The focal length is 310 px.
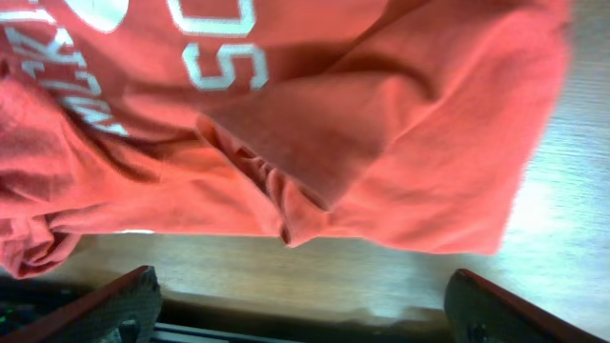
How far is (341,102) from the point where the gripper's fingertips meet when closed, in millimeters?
104

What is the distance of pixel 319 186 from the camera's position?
161 millimetres

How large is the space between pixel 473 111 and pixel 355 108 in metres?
0.07

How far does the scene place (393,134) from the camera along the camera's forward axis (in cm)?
17.2

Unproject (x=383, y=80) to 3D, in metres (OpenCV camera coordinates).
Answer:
(0.043, -0.048, 0.165)

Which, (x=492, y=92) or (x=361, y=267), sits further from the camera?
(x=361, y=267)

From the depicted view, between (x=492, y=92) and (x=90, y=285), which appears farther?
(x=90, y=285)

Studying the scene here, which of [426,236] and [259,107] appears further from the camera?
[426,236]

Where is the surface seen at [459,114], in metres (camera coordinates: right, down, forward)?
(0.091, -0.032, 0.178)

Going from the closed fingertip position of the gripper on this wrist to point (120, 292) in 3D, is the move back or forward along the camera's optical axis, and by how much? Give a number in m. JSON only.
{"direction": "back", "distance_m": 0.019}

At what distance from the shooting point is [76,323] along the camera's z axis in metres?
0.06

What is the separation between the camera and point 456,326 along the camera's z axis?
0.09 meters

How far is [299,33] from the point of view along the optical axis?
0.18 meters

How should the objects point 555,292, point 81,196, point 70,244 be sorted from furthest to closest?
point 70,244 → point 555,292 → point 81,196

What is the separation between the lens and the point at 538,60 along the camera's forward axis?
0.16 metres

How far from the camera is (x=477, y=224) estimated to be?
0.707 feet

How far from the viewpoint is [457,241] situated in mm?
223

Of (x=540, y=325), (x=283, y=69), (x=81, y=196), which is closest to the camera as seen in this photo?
(x=540, y=325)

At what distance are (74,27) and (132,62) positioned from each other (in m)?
0.04

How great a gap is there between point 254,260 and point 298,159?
149 millimetres

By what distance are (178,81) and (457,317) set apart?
0.20m

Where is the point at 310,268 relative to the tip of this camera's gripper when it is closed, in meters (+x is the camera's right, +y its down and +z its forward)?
(0.007, 0.051, 0.177)

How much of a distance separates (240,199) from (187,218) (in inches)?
2.10

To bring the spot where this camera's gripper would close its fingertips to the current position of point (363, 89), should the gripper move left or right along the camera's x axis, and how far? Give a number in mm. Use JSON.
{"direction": "right", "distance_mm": 33}

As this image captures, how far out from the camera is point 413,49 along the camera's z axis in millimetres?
166

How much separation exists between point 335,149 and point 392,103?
0.04 meters

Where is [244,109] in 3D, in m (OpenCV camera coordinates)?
(-0.031, -0.033, 0.166)
